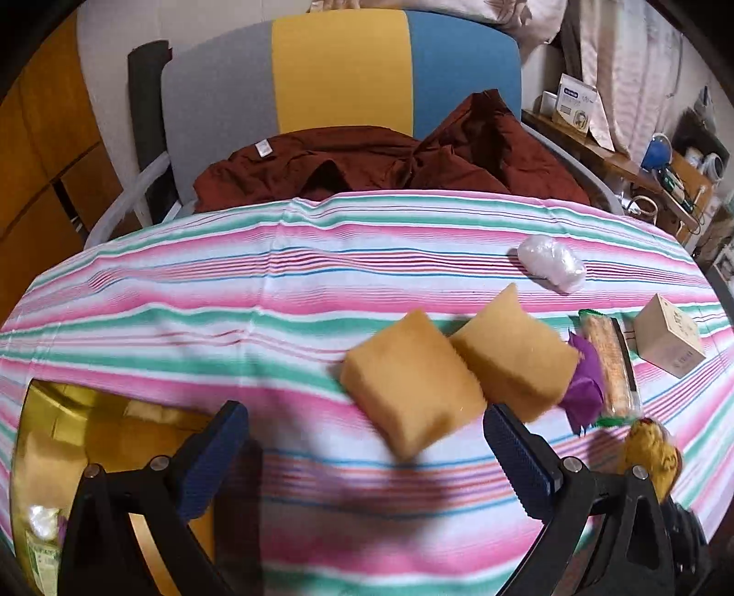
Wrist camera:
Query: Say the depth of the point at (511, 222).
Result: 28.3 cm
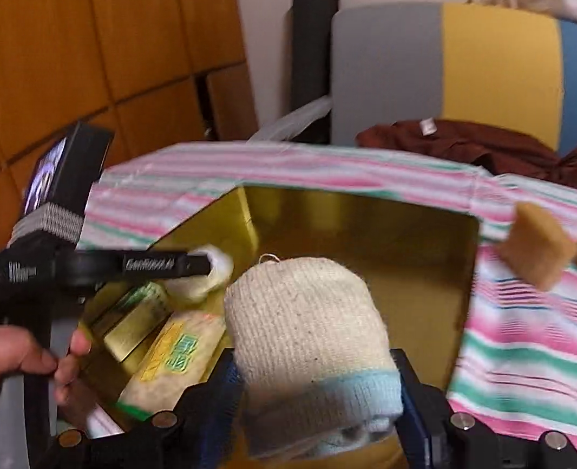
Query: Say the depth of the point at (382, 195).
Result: 40.4 cm
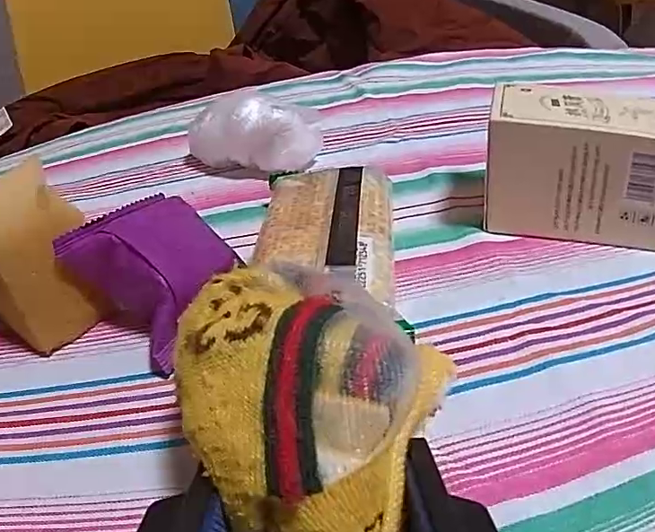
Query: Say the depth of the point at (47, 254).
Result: 17.1 cm
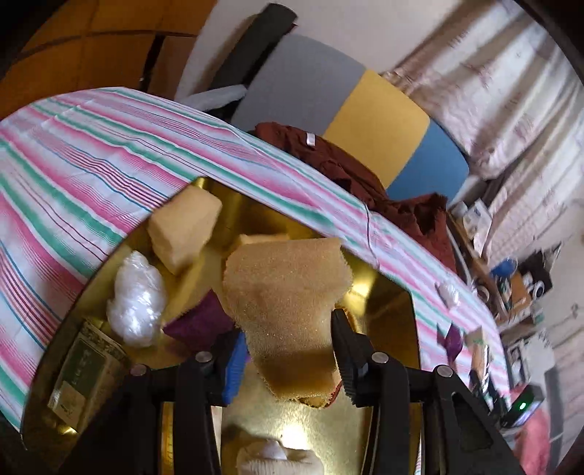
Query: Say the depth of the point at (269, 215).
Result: 21.7 cm
